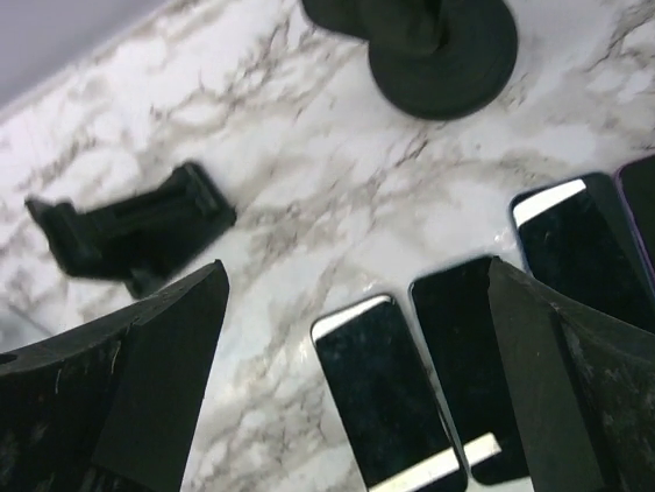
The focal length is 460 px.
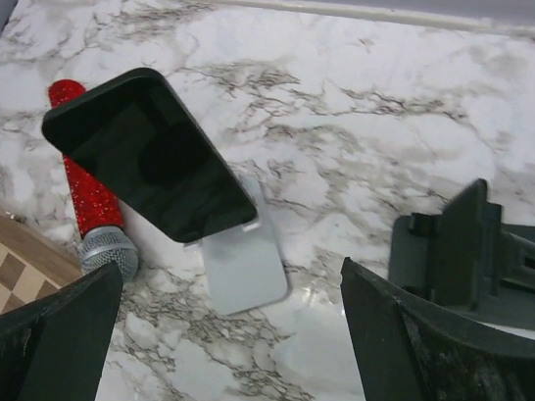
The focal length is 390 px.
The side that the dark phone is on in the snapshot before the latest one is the right.
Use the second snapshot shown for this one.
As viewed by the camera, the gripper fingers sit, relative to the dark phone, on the right.
